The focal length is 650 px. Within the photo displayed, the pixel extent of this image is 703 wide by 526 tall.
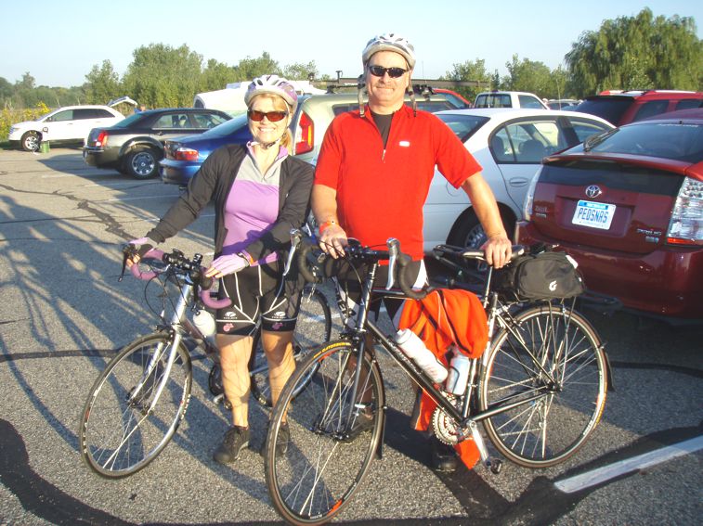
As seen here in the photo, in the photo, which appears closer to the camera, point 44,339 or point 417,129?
point 417,129

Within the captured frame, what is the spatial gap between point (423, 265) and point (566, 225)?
204 centimetres

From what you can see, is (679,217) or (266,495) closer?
(266,495)

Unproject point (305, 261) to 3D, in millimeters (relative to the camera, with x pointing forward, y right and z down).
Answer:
(2664, -187, -8)

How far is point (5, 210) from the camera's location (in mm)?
11039

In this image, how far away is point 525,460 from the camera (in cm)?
315

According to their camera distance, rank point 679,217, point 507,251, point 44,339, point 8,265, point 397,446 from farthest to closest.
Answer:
1. point 8,265
2. point 44,339
3. point 679,217
4. point 397,446
5. point 507,251

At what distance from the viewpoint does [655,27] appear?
39.9 metres

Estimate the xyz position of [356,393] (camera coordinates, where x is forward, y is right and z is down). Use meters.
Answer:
(2.85, 0.02, 0.58)

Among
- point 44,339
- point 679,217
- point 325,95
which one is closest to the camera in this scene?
point 679,217

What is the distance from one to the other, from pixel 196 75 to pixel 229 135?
182 ft

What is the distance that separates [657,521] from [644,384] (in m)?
1.52

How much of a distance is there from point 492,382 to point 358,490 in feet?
3.22

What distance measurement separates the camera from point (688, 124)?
4.84 metres

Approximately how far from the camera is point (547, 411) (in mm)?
3330

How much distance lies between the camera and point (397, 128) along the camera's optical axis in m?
2.98

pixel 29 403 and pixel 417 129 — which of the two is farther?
pixel 29 403

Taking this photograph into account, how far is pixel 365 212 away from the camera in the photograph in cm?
298

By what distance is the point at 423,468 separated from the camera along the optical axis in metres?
3.24

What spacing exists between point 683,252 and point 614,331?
1204 millimetres

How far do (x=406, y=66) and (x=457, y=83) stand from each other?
13.2 metres

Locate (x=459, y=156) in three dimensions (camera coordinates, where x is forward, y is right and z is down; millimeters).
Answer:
(3033, 505, -501)

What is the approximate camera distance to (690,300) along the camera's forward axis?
4043 millimetres
